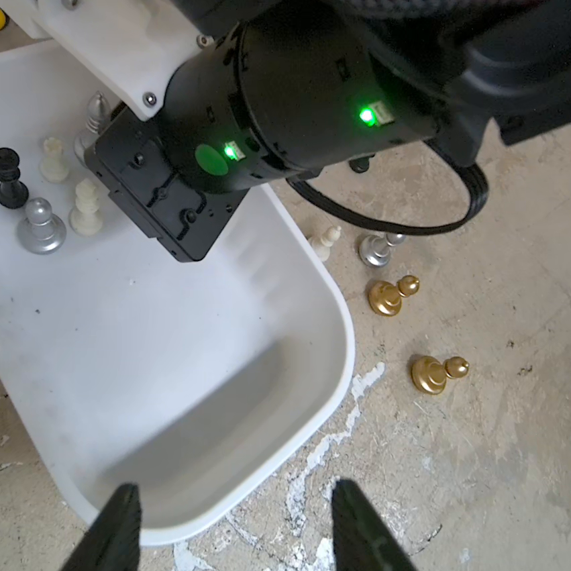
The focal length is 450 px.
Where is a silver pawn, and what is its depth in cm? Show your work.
Position in the image: (43, 233)
Edges: (24, 208), (54, 249)
Size in the image = √((54 - 24)² + (249 - 208)²) = 51 px
True size ≈ 2.8 cm
Distance from the camera = focal length × true size / size in the image = 450 × 2.8 / 51 = 24.7 cm
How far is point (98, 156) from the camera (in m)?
0.180
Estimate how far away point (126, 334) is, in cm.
27.0
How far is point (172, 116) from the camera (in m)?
0.181
